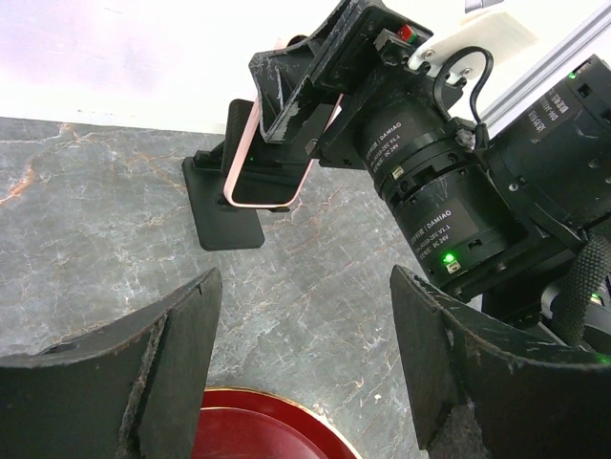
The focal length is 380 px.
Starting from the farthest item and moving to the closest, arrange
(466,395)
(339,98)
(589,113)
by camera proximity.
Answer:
(339,98) > (589,113) > (466,395)

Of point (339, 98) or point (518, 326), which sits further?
point (339, 98)

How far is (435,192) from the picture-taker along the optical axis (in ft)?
0.618

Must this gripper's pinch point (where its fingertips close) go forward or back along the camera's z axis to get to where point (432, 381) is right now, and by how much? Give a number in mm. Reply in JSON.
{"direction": "back", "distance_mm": 49}

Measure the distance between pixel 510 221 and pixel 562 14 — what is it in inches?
25.07

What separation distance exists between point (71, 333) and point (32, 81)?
24.7cm

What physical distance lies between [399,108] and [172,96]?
1.057 ft

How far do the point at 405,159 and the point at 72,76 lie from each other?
350mm

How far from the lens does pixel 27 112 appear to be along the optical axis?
13.89 inches

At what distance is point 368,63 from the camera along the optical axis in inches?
8.05

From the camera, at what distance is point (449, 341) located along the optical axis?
0.294 feet

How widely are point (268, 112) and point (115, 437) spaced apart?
218mm

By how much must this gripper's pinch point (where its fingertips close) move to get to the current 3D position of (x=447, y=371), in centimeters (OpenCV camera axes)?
(3.5, 1.6, -5.9)

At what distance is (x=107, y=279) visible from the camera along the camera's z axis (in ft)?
1.009

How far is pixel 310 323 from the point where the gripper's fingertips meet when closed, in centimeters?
25.3

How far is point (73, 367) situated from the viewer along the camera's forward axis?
0.184ft

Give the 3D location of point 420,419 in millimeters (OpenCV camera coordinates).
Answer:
(33, 57, 112)

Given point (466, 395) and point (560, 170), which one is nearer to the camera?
point (466, 395)

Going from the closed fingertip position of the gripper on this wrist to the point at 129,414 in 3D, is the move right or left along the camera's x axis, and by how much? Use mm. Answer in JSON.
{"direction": "left", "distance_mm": 34}

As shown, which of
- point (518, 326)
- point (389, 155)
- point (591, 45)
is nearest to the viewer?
point (518, 326)

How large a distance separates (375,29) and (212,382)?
0.282m

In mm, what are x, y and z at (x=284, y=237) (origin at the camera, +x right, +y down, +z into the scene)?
(-30, 8, 434)

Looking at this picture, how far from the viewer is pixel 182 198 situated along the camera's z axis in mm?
389

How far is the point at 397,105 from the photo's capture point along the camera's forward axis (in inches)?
8.19

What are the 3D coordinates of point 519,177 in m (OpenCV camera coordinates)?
(0.089, -0.023, 0.158)

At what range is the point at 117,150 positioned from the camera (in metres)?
0.379
